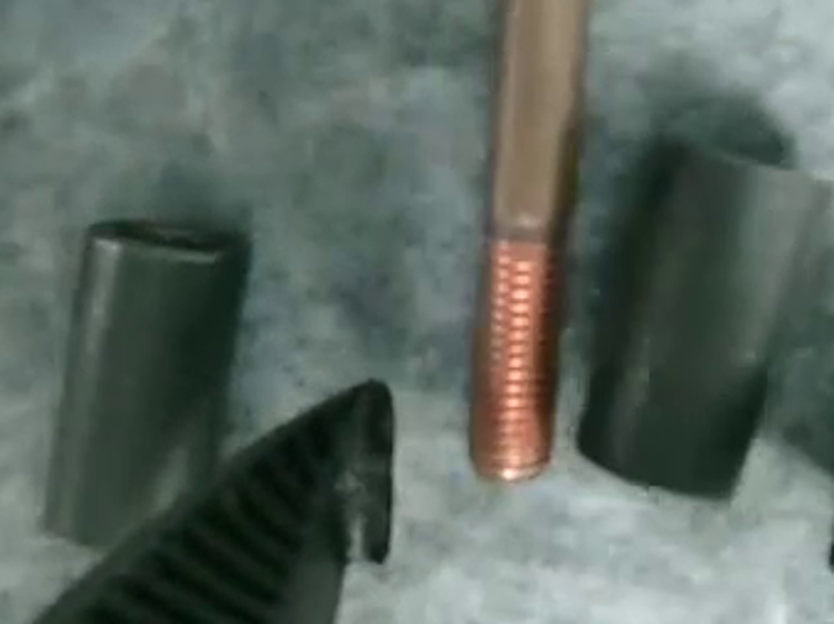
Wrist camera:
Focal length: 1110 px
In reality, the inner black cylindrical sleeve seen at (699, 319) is 0.018 m wide.
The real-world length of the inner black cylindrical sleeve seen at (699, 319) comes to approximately 0.034 m.
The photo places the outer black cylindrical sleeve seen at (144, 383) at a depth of 0.118 m.
